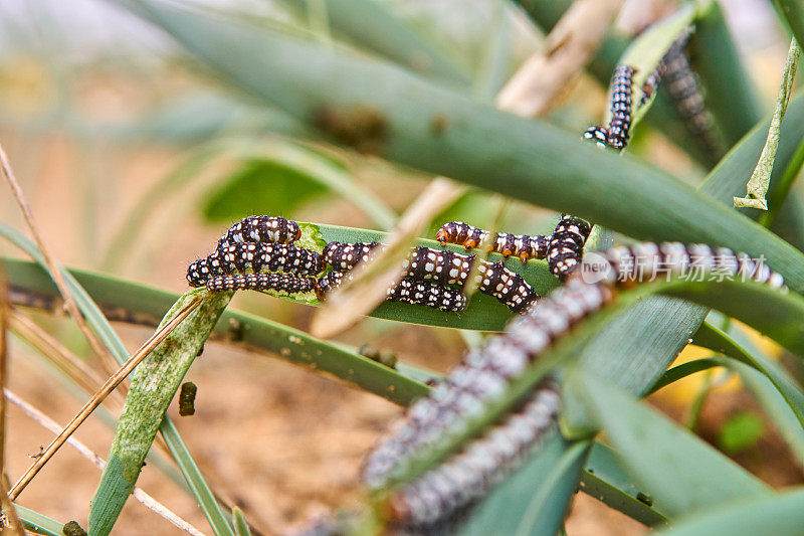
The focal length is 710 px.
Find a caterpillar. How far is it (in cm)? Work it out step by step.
Location: (523, 351)
Edges: (366, 481), (707, 245)
Apparent span = sqrt((707 - 366)^2 + (481 - 245)^2) = 415 px
Physical span: about 4.5 cm
Distance = focal length * physical span / apparent span = 710 * 4.5 / 415 = 7.7 cm
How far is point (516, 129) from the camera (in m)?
0.069
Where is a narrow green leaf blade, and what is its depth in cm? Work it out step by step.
Location: (665, 454)
Edges: (573, 379), (760, 496)
Apparent span = sqrt((760 - 573)^2 + (496 - 379)^2) = 221 px
Physical span: about 2.3 cm
Distance = focal length * physical span / apparent span = 710 * 2.3 / 221 = 7.4 cm
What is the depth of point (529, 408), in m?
0.081
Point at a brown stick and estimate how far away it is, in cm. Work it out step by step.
Location: (102, 396)
Edges: (9, 495), (194, 300)
Apparent span = sqrt((194 - 9)^2 + (495 - 300)^2) = 269 px
Physical span: about 4.2 cm
Distance = focal length * physical span / apparent span = 710 * 4.2 / 269 = 11.1 cm
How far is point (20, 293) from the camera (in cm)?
14.5
